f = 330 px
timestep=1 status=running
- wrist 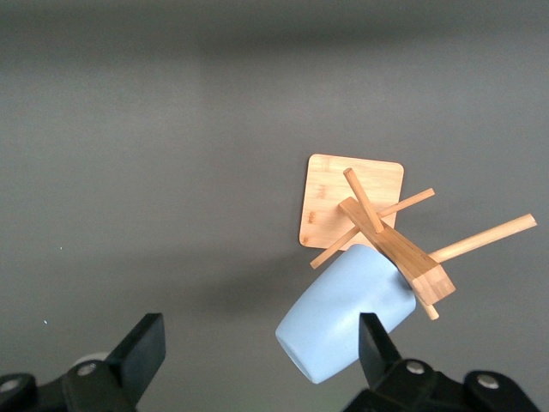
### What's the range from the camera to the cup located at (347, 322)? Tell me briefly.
About 256 millimeters.

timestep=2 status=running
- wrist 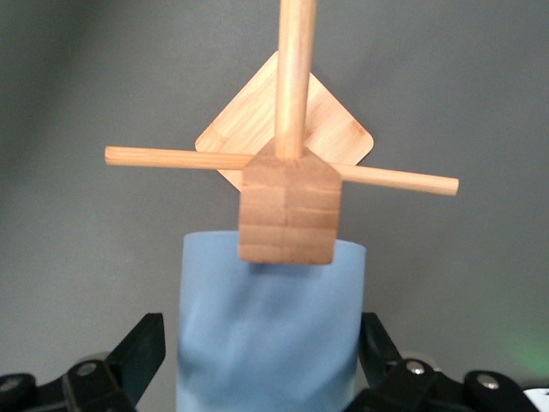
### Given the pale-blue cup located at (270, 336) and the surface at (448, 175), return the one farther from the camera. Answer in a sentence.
That would be the surface at (448, 175).

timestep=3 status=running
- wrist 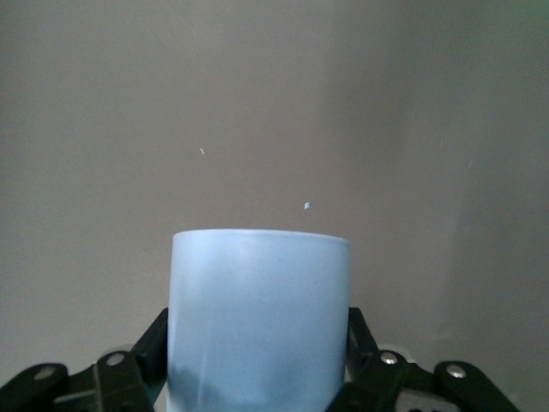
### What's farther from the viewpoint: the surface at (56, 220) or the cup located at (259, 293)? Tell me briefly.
The surface at (56, 220), I'd say.

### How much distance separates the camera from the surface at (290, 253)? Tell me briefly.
106 millimeters.

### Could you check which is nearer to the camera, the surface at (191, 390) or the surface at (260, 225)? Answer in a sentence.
The surface at (191, 390) sits closer.

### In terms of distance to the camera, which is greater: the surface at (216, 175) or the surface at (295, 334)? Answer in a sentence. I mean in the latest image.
The surface at (216, 175) is farther.

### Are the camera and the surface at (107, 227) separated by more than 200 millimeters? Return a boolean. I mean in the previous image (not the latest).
True

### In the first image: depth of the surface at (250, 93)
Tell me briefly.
550 millimeters from the camera.

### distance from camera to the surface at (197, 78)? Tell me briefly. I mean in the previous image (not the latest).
400 millimeters.

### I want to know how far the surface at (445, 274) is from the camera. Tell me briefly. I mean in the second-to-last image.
About 455 millimeters.

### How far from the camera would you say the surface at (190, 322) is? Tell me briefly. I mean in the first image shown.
Close to 622 millimeters.

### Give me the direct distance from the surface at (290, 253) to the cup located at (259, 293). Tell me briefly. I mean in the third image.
16 millimeters or so.

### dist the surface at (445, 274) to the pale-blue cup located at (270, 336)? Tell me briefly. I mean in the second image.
411 millimeters

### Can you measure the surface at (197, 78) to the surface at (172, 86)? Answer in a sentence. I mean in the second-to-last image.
They're about 32 millimeters apart.

